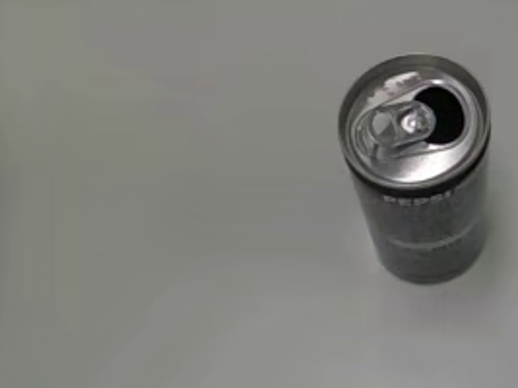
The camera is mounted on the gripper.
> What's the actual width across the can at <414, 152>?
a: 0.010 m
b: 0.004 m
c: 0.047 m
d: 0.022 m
c
